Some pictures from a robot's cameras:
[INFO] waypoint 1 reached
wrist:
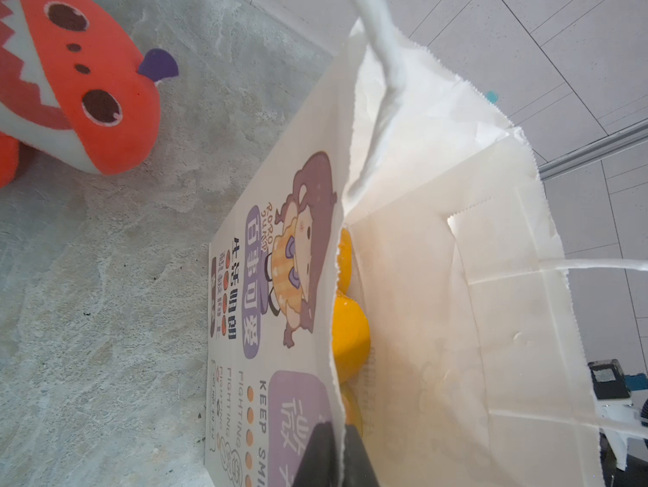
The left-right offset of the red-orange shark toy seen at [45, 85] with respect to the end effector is nineteen centimetres to the left.
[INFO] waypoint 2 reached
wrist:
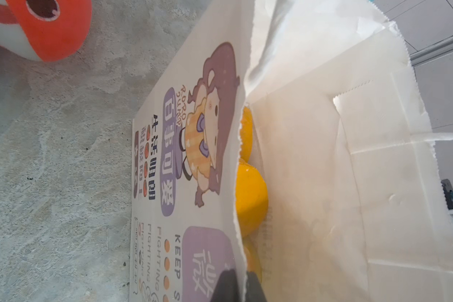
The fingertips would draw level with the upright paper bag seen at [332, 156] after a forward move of thirteen centimetres.
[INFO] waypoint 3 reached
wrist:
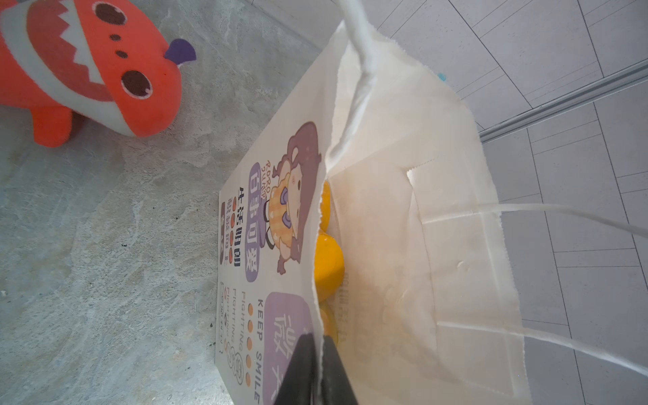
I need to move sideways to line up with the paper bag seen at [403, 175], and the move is nine centimetres to the right.
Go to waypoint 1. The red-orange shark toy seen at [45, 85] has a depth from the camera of nineteen centimetres.
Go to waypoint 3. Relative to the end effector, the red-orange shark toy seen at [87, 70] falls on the left.
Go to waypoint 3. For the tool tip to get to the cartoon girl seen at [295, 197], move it one centimetre to the left, four centimetres up and four centimetres forward.
